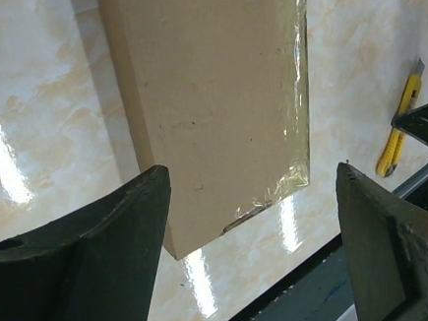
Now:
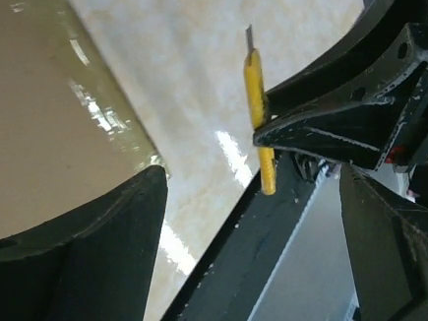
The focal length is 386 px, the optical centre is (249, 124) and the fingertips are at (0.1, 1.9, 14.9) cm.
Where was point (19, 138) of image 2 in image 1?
[234, 101]
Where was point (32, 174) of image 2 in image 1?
[229, 133]
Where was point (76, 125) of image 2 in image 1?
[269, 109]
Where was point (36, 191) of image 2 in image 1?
[225, 148]
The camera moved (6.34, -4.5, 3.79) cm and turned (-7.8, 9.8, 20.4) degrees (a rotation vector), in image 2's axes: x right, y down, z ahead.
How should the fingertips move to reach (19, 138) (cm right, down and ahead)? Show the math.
Match in image 1: (234, 101)
Lens distortion: small
With the camera's turn undone = (234, 101) rotated by (7.8, -9.8, -20.4) degrees = (150, 66)
Parallax in x = 150 − 19 = 131 px
Pixels from centre = 150 − 249 = -99 px
Depth = (focal length × move right − pixels from centre × move ahead) / parallax = (386 × 6.34 − (-99) × 3.79) / 131 = (2447.24 − (-375.21)) / 131 = 2822.45 / 131 = 21.5 cm
Right of the camera ≈ -13.0 cm
Down from the camera ≈ 0.8 cm
From the fingertips = (right, down, depth) − fingertips = (-13.0, 0.8, 21.5) − (0.1, 1.9, 14.9) = (-13.1, -1.1, 6.6) cm
Would closing now pinch that exact spot? no
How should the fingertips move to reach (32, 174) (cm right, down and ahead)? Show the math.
Match in image 1: (229, 133)
Lens distortion: small
With the camera's turn undone = (229, 133) rotated by (7.8, -9.8, -20.4) degrees = (158, 99)
Parallax in x = 158 − 32 = 126 px
Pixels from centre = 158 − 249 = -91 px
Depth = (focal length × move right − pixels from centre × move ahead) / parallax = (386 × 6.34 − (-91) × 3.79) / 126 = (2447.24 − (-344.89)) / 126 = 2792.13 / 126 = 22.2 cm
Right of the camera = (x − centre x) × depth / focal length = (32 − 249) × 22.2 / 386 = -12.5 cm
Down from the camera = (y − centre y) × depth / focal length = (174 − 124) × 22.2 / 386 = 2.9 cm
From the fingertips = (right, down, depth) − fingertips = (-12.5, 2.9, 22.2) − (0.1, 1.9, 14.9) = (-12.6, 1.0, 7.3) cm
Would closing now pinch that exact spot? no
